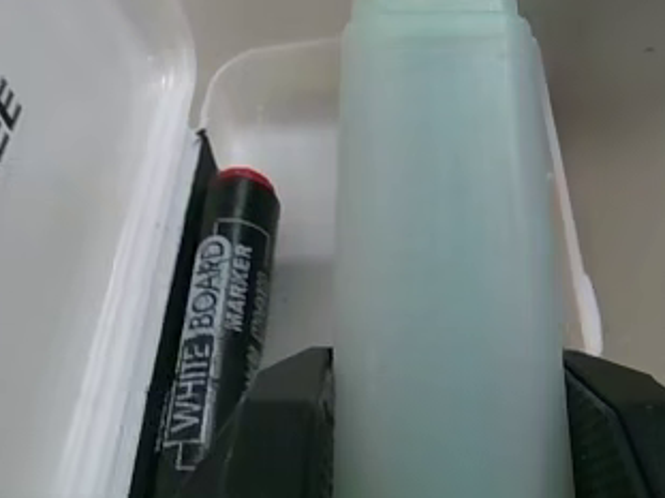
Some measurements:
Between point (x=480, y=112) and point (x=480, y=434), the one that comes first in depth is point (x=480, y=434).
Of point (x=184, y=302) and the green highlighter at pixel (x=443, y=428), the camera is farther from point (x=184, y=302).
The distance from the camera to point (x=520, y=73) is 115mm.
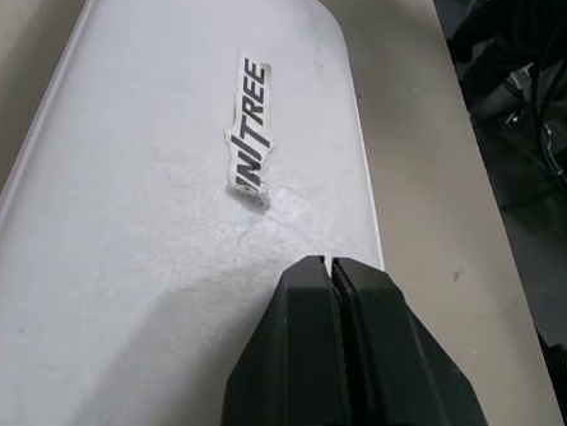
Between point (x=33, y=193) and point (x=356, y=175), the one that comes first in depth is point (x=33, y=193).
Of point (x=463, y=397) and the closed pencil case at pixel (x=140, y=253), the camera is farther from the closed pencil case at pixel (x=140, y=253).
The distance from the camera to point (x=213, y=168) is 108mm.
